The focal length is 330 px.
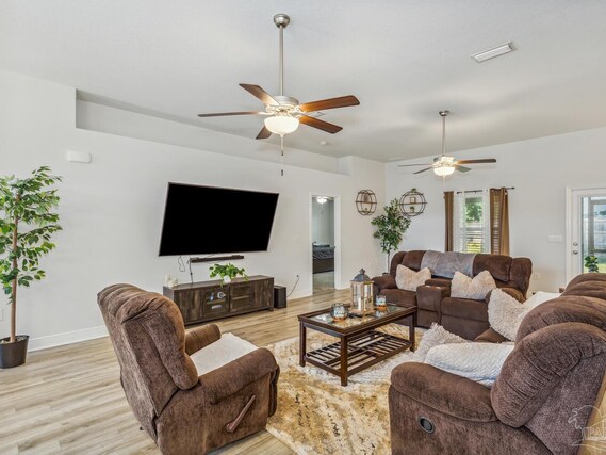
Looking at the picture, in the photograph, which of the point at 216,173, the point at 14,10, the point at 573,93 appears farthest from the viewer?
the point at 216,173

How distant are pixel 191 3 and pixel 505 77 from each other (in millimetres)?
3162

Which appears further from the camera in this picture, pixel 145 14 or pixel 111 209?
pixel 111 209

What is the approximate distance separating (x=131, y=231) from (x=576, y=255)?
7018 mm

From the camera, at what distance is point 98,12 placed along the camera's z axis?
2.54m

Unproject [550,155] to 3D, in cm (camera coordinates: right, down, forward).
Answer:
(439, -128, 584)

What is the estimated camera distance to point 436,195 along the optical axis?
7.30 meters

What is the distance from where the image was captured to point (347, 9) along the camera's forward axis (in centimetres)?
245

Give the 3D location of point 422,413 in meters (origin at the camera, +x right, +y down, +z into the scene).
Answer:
(0.61, 0.95, 1.69)

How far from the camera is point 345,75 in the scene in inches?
137

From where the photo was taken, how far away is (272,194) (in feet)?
18.2

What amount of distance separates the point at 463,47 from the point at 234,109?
2.78 m

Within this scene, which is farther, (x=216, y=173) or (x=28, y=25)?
(x=216, y=173)

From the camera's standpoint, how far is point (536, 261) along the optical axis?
19.7 ft

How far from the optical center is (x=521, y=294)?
404 centimetres

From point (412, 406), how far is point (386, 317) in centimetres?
152

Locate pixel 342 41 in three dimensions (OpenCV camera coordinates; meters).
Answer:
(0.34, -1.60, 2.86)

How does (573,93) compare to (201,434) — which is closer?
(201,434)

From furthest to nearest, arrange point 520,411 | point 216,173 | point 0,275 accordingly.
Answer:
point 216,173
point 0,275
point 520,411

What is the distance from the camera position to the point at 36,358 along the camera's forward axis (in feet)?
11.4

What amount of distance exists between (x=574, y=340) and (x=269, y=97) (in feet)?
7.47

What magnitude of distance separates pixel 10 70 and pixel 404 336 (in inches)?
207

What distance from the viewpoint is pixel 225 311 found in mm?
4908
